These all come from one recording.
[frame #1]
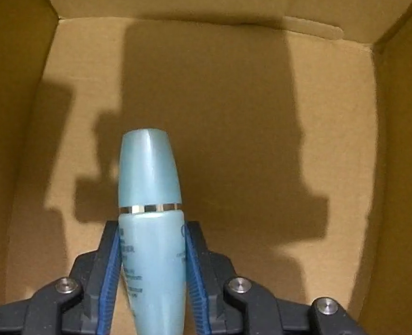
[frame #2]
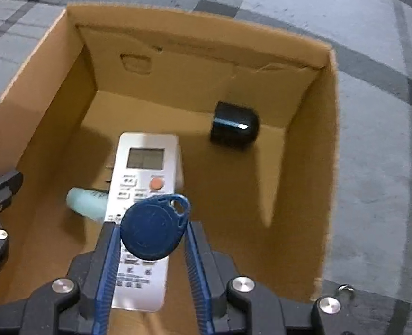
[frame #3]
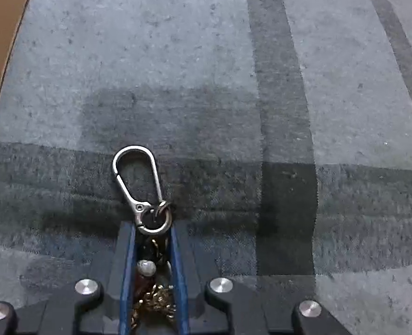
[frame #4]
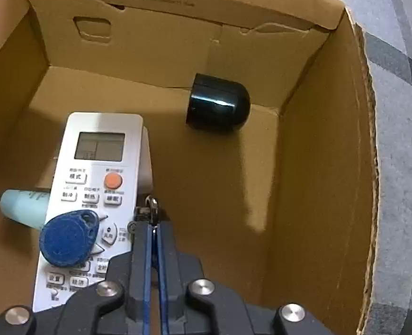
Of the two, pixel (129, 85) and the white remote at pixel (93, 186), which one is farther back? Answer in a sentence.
Of pixel (129, 85) and the white remote at pixel (93, 186), the more distant from the viewpoint is pixel (129, 85).

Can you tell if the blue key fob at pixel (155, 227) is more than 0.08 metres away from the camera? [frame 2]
Yes.

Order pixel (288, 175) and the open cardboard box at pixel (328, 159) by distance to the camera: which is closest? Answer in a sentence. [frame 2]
Looking at pixel (288, 175) and the open cardboard box at pixel (328, 159), what sits nearer the lens is the open cardboard box at pixel (328, 159).

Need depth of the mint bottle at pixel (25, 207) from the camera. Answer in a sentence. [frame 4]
The mint bottle at pixel (25, 207) has a depth from the camera of 0.152 metres.

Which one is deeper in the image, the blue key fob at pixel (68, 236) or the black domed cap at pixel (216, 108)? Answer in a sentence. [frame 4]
Given the black domed cap at pixel (216, 108) and the blue key fob at pixel (68, 236), the farther one from the lens is the black domed cap.

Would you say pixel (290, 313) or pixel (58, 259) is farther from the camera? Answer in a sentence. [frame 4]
In terms of distance to the camera, between pixel (290, 313) and pixel (58, 259) the larger belongs to pixel (58, 259).

